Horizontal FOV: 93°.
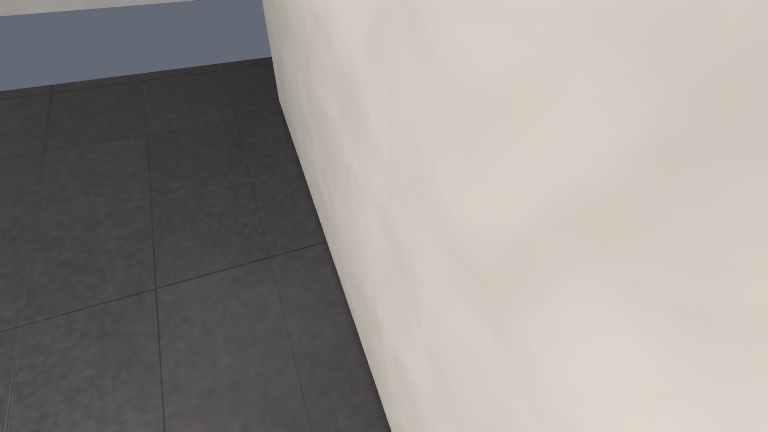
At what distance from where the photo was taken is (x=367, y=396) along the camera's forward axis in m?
1.762

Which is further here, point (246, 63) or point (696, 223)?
point (246, 63)

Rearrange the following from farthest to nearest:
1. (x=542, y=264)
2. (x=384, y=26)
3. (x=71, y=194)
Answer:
(x=71, y=194)
(x=384, y=26)
(x=542, y=264)

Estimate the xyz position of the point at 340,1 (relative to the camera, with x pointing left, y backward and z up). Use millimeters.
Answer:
(96, -802, 471)

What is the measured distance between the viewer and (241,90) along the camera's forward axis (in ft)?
9.432

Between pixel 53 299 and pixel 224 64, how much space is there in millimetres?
2079

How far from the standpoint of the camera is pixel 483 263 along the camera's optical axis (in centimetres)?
50.3

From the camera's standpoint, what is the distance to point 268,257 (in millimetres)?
2112

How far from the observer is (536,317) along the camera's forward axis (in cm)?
42.0

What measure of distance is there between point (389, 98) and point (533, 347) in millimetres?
475

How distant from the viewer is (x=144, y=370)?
1.730 m

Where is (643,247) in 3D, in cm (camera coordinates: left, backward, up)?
(-19.4, -27.3, -2.4)

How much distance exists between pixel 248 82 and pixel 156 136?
2.694ft

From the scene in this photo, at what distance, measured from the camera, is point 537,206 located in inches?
14.61

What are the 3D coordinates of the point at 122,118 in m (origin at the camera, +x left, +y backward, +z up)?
(1.856, -2.591, 0.692)

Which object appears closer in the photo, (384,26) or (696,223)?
(696,223)

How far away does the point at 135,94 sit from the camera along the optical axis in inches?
107.70

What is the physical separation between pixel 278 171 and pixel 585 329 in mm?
2337

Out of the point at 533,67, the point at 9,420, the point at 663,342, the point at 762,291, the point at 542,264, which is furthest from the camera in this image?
the point at 9,420

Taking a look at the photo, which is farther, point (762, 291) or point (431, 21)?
point (431, 21)

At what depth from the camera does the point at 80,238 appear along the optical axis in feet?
6.769

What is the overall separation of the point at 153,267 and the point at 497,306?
2.086 m

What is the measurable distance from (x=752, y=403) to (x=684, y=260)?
0.309 feet
